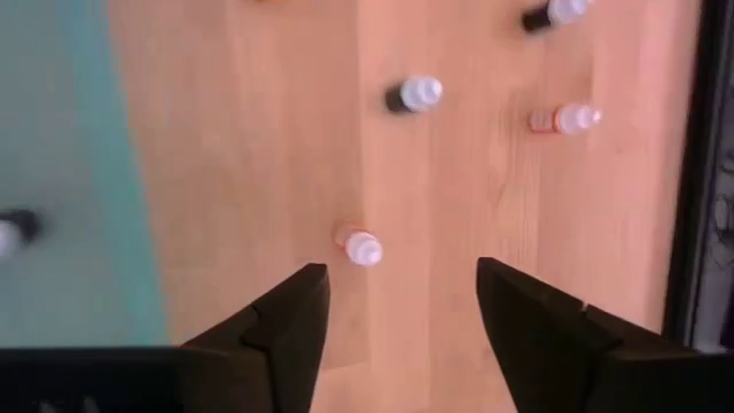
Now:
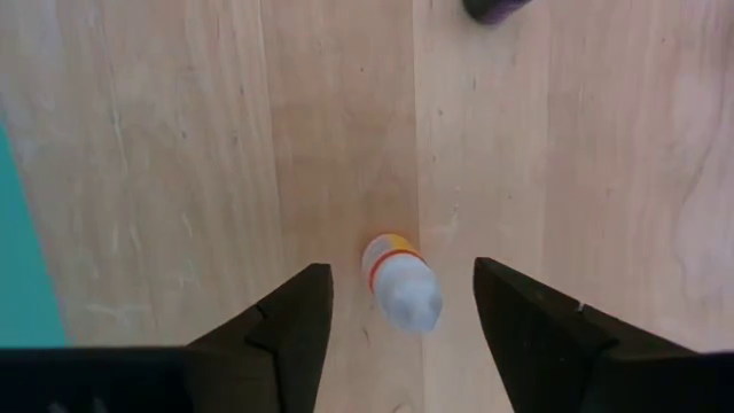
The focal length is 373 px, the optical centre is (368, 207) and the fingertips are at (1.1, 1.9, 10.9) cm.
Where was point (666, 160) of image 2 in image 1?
[487, 181]
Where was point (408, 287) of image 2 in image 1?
[364, 248]
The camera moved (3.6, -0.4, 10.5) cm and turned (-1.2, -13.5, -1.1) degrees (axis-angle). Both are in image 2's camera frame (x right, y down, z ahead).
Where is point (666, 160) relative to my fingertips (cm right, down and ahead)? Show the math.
Match in image 1: (487, 181)
Lens distortion: small
Without the rotation = (487, 181) rotated by (1.2, 13.5, 1.1) degrees = (595, 173)
Shift in x = 595 - 666 = -71 px
Pixels from centre = 595 - 368 = 227 px
Depth = (focal length · move right - pixels from centre · move ahead) / shift = (373 · 3.6 - 227 · 10.5) / (-71) = (1342.8 - 2383.5) / (-71) = -1040.7 / (-71) = 14.7 cm
Right of the camera = (x - centre x) · depth / focal length = (666 - 368) · 14.7 / 373 = 11.7 cm
Down from the camera = (y - centre y) · depth / focal length = (160 - 207) · 14.7 / 373 = -1.9 cm
From the fingertips = (right, down, depth) - fingertips = (11.7, -1.9, 14.7) - (1.1, 1.9, 10.9) = (10.6, -3.8, 3.8) cm
Between the fingers? no
